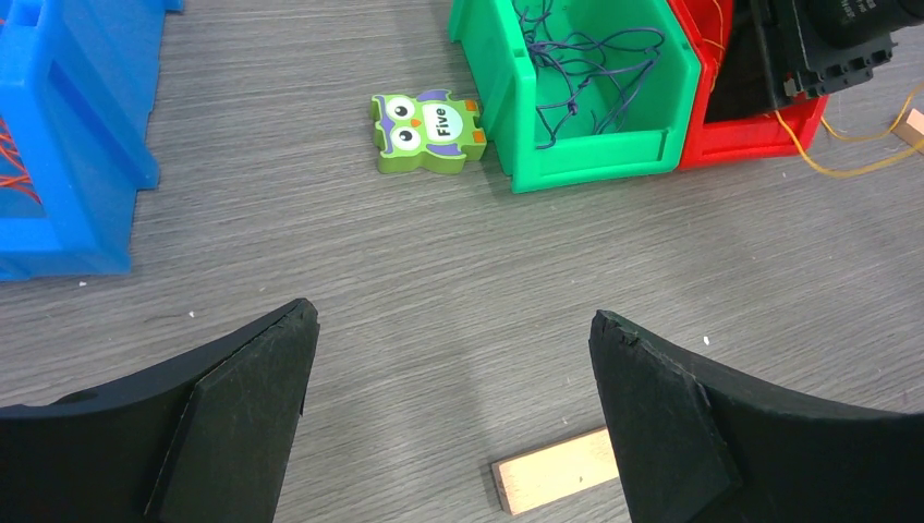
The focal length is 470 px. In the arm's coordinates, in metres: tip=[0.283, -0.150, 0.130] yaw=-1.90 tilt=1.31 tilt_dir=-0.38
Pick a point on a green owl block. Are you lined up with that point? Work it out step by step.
Green owl block: pixel (432, 138)
Where the gripper would land if lowered vertically: (412, 386)
Error right in the image: about 0.003 m
Error up in the image: about 0.148 m
Image right, in the arm's axes = (cos(yaw), sin(yaw)) = (cos(-1.90), sin(-1.90)) = (-0.323, -0.946)
Image up, in the arm's axes = (-sin(yaw), cos(yaw)) = (0.946, -0.323)
Move = error right * image right + error up * image up = 0.003 * (-0.323, -0.946) + 0.148 * (0.946, -0.323) = (0.139, -0.051) m
Goal = tip + move = (0.283, -0.150) + (0.139, -0.051) = (0.422, -0.201) m
Length of the move = sqrt(0.139^2 + (-0.051)^2) = 0.148 m
Lined up (within 0.02 m)? 0.148 >= 0.02, so no
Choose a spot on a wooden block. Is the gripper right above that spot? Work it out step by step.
Wooden block: pixel (556, 471)
Where the gripper would land if lowered vertically: (412, 386)
Error right in the image: about 0.074 m
Error up in the image: about -0.041 m
Image right, in the arm's axes = (cos(yaw), sin(yaw)) = (cos(-1.90), sin(-1.90)) = (-0.323, -0.946)
Image up, in the arm's axes = (-sin(yaw), cos(yaw)) = (0.946, -0.323)
Move = error right * image right + error up * image up = 0.074 * (-0.323, -0.946) + (-0.041) * (0.946, -0.323) = (-0.063, -0.057) m
Goal = tip + move = (0.283, -0.150) + (-0.063, -0.057) = (0.220, -0.207) m
Length of the move = sqrt((-0.063)^2 + (-0.057)^2) = 0.085 m
Lined up (within 0.02 m)? 0.085 >= 0.02, so no
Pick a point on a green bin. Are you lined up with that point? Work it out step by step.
Green bin: pixel (636, 151)
Where the gripper would land if lowered vertically: (412, 386)
Error right in the image: about 0.131 m
Error up in the image: about 0.144 m
Image right, in the arm's axes = (cos(yaw), sin(yaw)) = (cos(-1.90), sin(-1.90)) = (-0.323, -0.946)
Image up, in the arm's axes = (-sin(yaw), cos(yaw)) = (0.946, -0.323)
Move = error right * image right + error up * image up = 0.131 * (-0.323, -0.946) + 0.144 * (0.946, -0.323) = (0.094, -0.170) m
Goal = tip + move = (0.283, -0.150) + (0.094, -0.170) = (0.377, -0.320) m
Length of the move = sqrt(0.094^2 + (-0.170)^2) = 0.194 m
Lined up (within 0.02 m)? 0.194 >= 0.02, so no
